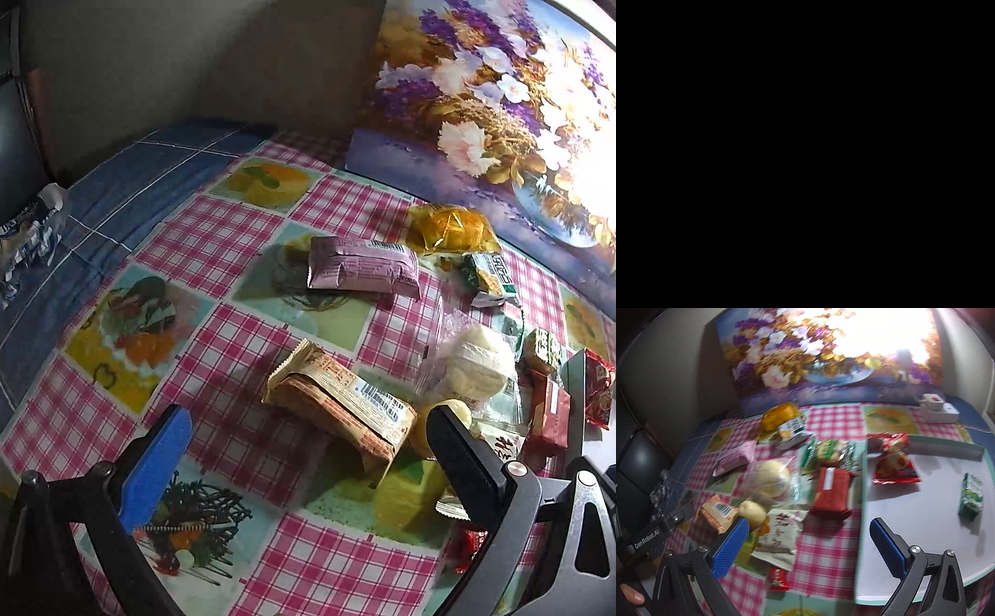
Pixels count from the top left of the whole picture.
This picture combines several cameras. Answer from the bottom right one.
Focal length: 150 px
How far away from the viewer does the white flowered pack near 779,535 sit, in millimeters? 174 mm
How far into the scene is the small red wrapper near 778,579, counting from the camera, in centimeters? 14.3 cm
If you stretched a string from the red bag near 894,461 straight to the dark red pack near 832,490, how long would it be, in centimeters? 9.0 cm
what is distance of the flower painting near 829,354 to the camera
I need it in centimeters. 24.7 cm
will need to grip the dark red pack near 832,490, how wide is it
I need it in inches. 1.7 in
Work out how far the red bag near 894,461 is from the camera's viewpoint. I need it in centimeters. 16.6 cm
